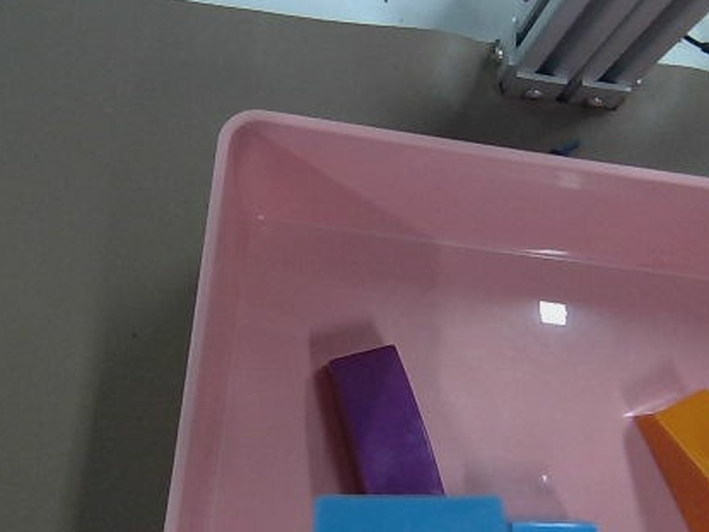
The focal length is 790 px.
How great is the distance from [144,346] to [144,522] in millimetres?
79

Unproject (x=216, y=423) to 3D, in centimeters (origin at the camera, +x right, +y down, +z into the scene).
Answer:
(-6.1, 7.0, 35.1)

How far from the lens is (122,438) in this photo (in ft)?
1.175

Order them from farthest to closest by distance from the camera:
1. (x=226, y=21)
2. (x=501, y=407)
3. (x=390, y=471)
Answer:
(x=226, y=21)
(x=501, y=407)
(x=390, y=471)

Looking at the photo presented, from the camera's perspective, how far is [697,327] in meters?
0.403

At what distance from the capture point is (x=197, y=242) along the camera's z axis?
0.384 m

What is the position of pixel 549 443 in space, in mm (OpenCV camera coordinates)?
(93, 85, 379)

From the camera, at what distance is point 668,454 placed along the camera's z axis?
1.214 feet

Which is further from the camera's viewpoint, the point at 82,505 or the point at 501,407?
the point at 501,407

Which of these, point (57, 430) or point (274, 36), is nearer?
point (57, 430)

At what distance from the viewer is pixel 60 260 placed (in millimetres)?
373

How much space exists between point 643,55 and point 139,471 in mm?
301

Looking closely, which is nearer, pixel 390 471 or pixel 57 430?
pixel 390 471

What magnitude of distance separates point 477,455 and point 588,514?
2.33 inches

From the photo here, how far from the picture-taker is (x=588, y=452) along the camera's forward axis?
14.99 inches

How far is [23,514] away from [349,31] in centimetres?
28.2

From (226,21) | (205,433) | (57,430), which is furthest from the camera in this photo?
(226,21)

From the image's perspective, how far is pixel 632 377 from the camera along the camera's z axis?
15.45 inches

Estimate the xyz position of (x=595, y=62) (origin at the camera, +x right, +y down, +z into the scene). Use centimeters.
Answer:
(11.5, -9.7, 38.3)

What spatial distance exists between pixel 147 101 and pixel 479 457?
0.237 metres

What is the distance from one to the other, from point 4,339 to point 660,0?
0.322 meters

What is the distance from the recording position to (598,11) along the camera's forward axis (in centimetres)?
34.2

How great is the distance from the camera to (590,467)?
1.244ft
